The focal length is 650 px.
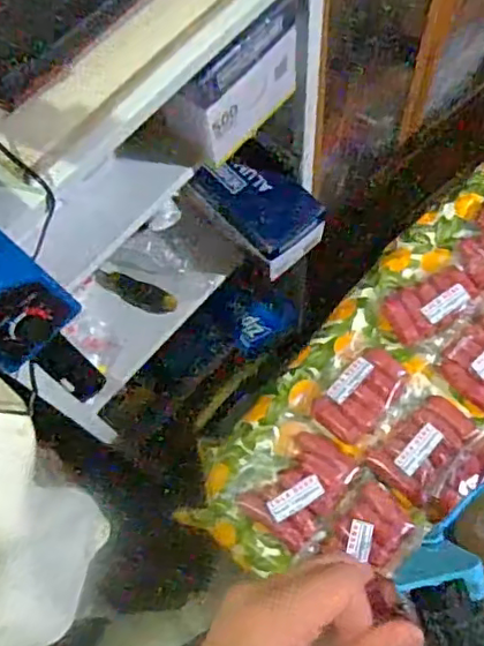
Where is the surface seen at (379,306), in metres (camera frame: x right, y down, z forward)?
(0.192, -0.023, 0.885)

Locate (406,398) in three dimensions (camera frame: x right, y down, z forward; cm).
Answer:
(21.6, 9.8, 82.8)

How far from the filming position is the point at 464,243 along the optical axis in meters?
0.904

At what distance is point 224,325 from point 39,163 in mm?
739

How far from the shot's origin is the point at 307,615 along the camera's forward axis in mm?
300

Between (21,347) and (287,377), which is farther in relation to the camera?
(287,377)

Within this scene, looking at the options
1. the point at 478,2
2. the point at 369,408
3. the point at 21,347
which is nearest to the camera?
the point at 21,347

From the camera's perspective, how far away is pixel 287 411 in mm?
839

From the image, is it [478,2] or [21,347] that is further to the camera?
[478,2]

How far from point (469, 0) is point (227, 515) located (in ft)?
2.898

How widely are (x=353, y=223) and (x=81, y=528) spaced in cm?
74.6

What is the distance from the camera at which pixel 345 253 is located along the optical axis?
128.5cm

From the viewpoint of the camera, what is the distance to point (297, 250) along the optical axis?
3.258 feet

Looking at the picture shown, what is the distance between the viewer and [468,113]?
1321mm

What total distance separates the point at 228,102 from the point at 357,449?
43.5cm

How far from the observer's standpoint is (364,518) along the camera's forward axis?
0.778 m

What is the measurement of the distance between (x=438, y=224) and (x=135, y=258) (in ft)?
1.507

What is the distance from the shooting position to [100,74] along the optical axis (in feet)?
1.836

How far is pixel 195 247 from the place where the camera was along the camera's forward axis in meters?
1.019

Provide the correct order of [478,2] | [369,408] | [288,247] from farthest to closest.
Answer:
[478,2] > [288,247] > [369,408]

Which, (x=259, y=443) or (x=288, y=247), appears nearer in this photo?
(x=259, y=443)

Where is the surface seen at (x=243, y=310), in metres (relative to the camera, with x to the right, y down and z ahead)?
(0.008, -0.023, 1.258)
